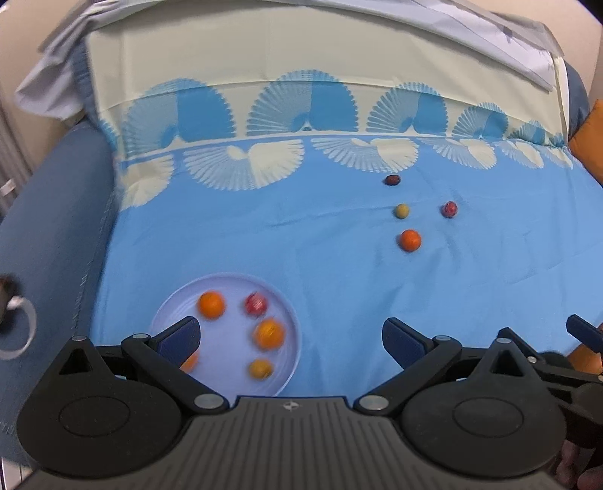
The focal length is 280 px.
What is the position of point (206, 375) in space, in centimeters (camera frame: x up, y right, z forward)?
(-15.5, -10.8, 31.3)

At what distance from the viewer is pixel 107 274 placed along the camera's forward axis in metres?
0.397

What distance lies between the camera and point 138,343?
0.085m

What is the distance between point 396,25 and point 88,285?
2.782ft

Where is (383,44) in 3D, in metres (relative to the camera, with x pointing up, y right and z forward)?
(0.500, 0.216, 0.515)

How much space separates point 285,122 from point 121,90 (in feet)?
1.289

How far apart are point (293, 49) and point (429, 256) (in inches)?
20.12

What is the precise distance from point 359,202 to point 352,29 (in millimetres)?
419

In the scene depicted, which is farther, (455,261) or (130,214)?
(130,214)

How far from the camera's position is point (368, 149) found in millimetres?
630

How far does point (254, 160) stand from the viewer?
0.595 meters

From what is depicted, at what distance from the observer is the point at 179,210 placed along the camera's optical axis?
0.512 meters

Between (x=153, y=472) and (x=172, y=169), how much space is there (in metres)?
0.642

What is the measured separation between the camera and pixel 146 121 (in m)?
0.509

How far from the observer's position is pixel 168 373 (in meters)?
0.070

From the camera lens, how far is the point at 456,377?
79 mm

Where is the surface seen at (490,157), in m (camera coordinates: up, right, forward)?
(0.277, 0.584, 0.645)

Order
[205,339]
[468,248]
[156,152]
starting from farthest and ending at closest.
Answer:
1. [156,152]
2. [468,248]
3. [205,339]

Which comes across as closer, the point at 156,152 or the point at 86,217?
the point at 86,217

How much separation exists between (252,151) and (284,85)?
0.172 meters

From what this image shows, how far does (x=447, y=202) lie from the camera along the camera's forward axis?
493 mm

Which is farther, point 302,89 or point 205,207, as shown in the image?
point 302,89

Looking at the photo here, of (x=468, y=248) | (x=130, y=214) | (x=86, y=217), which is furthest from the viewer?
(x=130, y=214)
